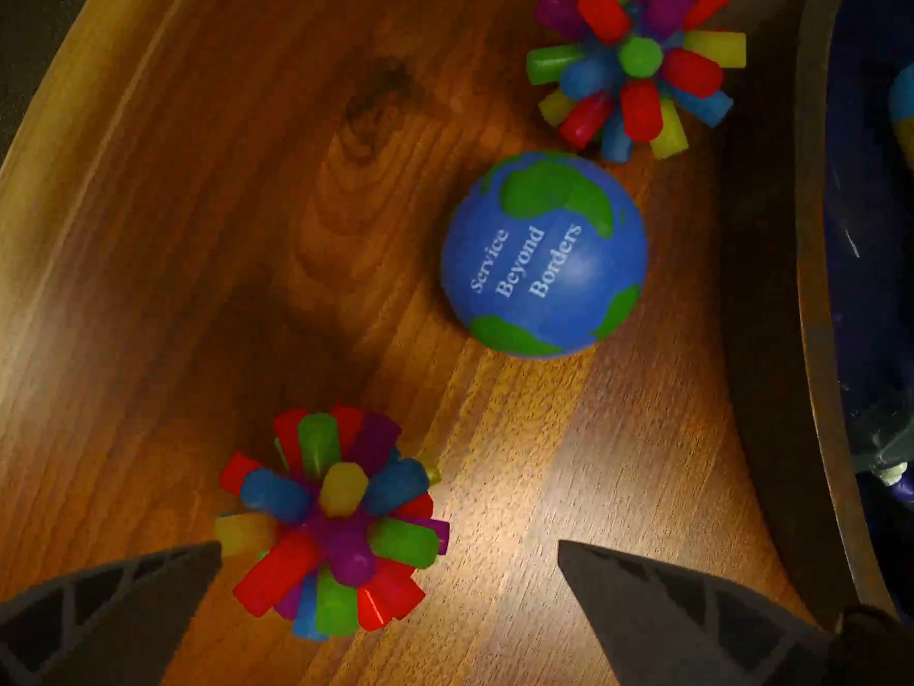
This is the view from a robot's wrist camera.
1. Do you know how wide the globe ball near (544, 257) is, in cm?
6 centimeters
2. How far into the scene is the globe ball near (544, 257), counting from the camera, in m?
0.13 meters
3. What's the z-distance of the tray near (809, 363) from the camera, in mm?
152 millimeters
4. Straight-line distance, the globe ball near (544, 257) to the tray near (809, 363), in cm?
11 centimeters
